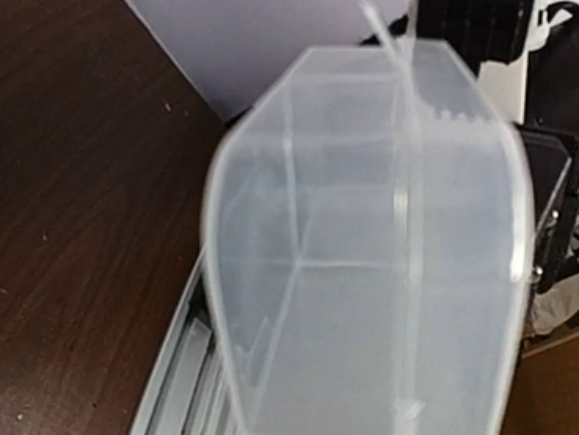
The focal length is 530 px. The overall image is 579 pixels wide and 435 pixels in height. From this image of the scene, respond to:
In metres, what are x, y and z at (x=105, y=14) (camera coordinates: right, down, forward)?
(-0.193, -0.202, 0.494)

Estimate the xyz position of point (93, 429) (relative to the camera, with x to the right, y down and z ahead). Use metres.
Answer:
(-0.130, 0.137, 0.311)

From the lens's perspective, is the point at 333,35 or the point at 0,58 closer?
the point at 0,58

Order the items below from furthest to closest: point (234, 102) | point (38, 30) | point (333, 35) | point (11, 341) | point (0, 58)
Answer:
point (234, 102), point (333, 35), point (38, 30), point (0, 58), point (11, 341)

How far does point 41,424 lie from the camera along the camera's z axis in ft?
0.927

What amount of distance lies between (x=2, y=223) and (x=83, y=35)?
0.221 m

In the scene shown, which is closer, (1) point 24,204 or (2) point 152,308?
(1) point 24,204

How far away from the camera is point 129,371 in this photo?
35.7 cm

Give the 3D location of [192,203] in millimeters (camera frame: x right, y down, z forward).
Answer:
(-93, -13, 498)

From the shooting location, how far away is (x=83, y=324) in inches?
13.52

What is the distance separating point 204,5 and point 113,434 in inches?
18.51

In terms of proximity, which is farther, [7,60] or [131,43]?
[131,43]

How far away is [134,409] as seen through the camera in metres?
0.344

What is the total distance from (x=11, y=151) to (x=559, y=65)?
353 mm

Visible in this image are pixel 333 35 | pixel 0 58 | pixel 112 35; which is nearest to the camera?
pixel 0 58

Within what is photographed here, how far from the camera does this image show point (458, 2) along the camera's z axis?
141mm

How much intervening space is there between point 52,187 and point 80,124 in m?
0.072

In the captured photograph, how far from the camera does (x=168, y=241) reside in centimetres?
45.0

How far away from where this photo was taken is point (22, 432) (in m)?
0.270

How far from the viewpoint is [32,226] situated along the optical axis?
1.112 ft

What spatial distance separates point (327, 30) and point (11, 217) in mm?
405

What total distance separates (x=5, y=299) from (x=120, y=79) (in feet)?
0.839

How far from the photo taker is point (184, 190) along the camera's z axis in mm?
496
